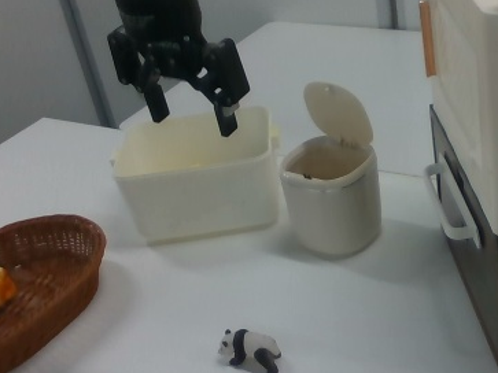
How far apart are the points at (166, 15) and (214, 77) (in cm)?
8.3
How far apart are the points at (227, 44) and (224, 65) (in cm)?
2.1
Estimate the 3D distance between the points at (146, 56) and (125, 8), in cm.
6.4
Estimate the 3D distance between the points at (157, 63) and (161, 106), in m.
0.07
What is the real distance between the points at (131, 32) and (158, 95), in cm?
11.0
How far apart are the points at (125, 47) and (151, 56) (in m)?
0.05
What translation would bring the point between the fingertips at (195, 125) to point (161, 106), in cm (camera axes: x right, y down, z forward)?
-3.9, -2.2, 1.0
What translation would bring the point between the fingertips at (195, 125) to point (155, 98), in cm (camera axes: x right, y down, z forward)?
-4.2, -2.9, 0.0
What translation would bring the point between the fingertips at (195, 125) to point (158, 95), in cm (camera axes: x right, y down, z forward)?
-4.0, -3.2, 0.3
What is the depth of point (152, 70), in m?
0.83
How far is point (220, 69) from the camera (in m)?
0.79
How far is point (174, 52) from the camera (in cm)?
81.0
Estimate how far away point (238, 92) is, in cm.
81.7
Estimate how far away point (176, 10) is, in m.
0.77
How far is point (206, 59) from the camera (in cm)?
82.0
